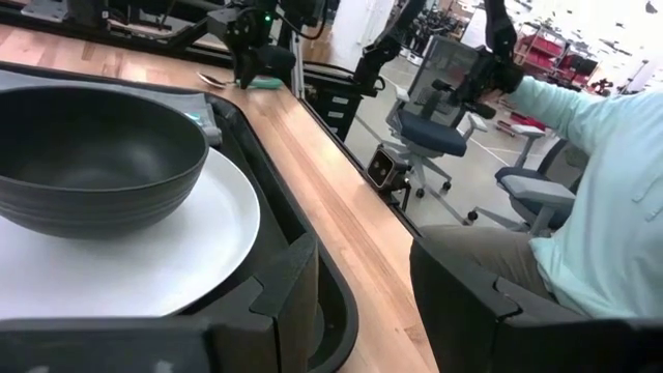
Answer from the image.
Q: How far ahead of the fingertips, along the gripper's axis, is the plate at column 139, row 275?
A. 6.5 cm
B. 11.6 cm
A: B
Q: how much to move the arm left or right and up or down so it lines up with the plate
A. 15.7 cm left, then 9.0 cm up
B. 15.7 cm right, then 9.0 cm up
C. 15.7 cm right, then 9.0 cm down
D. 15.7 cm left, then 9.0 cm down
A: D
